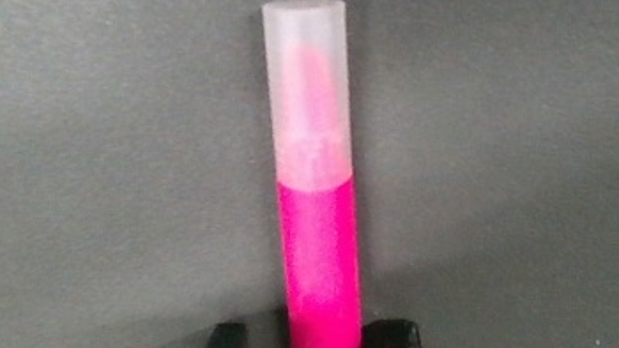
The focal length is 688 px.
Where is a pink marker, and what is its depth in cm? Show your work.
Pixel: (320, 302)
Edge pixels: (284, 277), (360, 273)
Apparent size = √((360 - 284)² + (277 - 273)²) = 76 px
Real size ≈ 1.6 cm
Depth = focal length × real size / apparent size = 688 × 1.6 / 76 = 14.5 cm
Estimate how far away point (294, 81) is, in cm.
13.5
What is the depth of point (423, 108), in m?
0.146
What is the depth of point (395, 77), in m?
0.144
